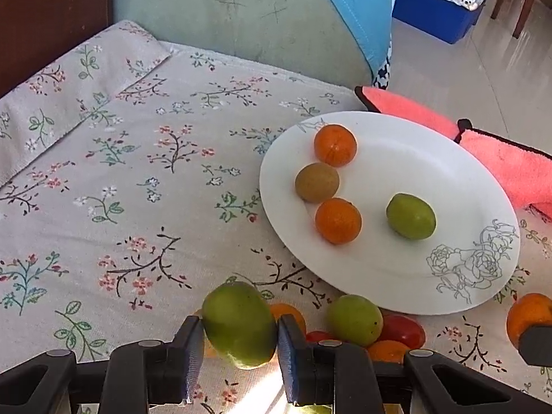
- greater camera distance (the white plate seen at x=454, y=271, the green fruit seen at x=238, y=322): the white plate
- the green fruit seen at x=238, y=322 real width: 25 millimetres
